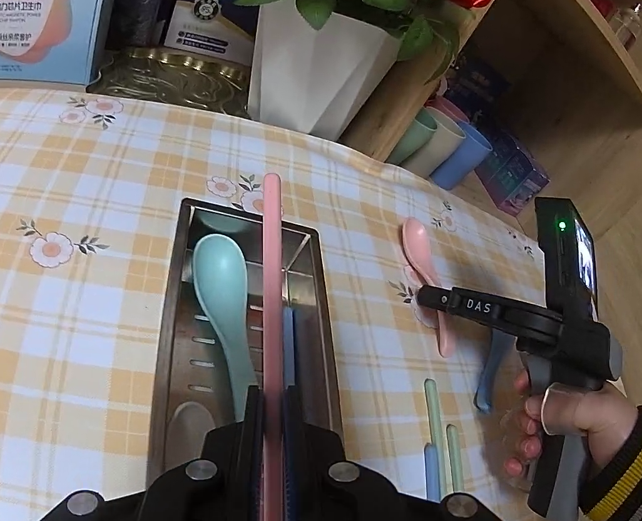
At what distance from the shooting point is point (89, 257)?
219 millimetres

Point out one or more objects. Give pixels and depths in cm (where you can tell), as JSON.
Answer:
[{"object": "teal spoon", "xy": [220, 294], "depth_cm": 23.3}, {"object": "metal tray", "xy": [167, 332], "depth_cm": 17.3}, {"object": "pink chopstick", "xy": [271, 282]}, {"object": "probiotic box", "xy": [14, 0]}, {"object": "blue chopstick", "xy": [289, 344]}]

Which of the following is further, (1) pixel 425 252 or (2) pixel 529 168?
(2) pixel 529 168

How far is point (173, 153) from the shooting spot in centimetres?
32.1

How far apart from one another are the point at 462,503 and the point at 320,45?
0.373 metres

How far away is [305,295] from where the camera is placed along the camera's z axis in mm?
245

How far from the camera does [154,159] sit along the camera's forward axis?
1.004 ft

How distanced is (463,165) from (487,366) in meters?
0.348

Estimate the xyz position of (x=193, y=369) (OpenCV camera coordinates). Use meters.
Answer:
(-0.073, 0.063, 0.208)

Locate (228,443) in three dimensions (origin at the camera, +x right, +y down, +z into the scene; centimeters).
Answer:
(-2.2, 4.5, 8.6)

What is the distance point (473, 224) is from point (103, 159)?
0.464 meters

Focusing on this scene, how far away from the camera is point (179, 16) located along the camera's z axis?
492 millimetres

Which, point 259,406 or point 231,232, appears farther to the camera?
point 231,232

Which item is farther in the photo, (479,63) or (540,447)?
(479,63)

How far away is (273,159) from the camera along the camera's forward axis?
0.377 m

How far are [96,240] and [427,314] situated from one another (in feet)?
0.915

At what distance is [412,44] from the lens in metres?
0.282

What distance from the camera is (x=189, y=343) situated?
0.217m
